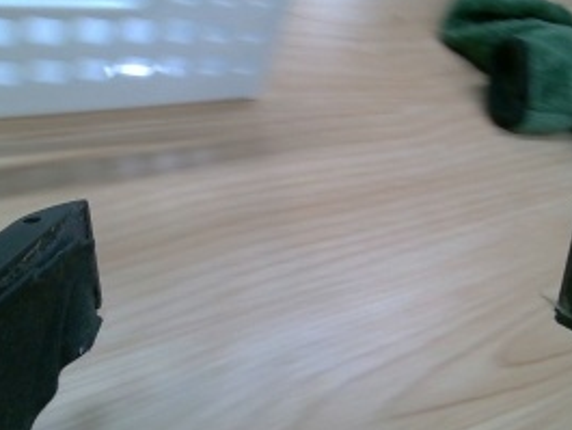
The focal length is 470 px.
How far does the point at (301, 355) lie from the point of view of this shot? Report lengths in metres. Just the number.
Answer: 0.143
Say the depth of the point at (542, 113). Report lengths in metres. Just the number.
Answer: 0.257
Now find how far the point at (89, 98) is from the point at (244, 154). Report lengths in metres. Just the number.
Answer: 0.067
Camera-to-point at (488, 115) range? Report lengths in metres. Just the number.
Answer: 0.269
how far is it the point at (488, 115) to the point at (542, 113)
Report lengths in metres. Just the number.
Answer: 0.027
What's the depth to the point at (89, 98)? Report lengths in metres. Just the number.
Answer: 0.188
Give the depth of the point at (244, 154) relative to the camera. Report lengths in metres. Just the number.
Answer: 0.194
